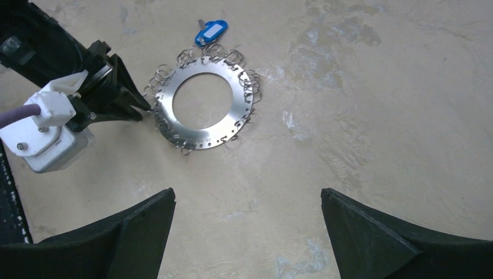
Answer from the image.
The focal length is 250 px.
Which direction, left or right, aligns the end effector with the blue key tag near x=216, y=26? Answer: left
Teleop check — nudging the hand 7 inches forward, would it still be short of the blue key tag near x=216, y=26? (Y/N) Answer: Y
